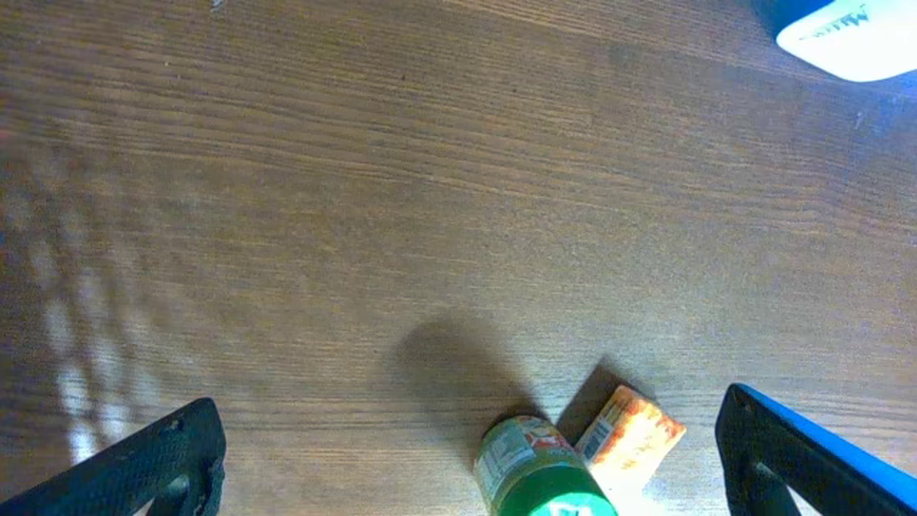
Prompt: How far must I push the gripper forward so the fingertips line up with the green jar? No need to be exact. Tell me briefly.
Response: 0.11 metres more.

Prompt: If I want the fingers aimed exactly at the green jar, how do I shift them without going forward? No need to be exact. Tell me briefly.
Response: Move 0.04 metres to the right and 0.15 metres down to align with the green jar.

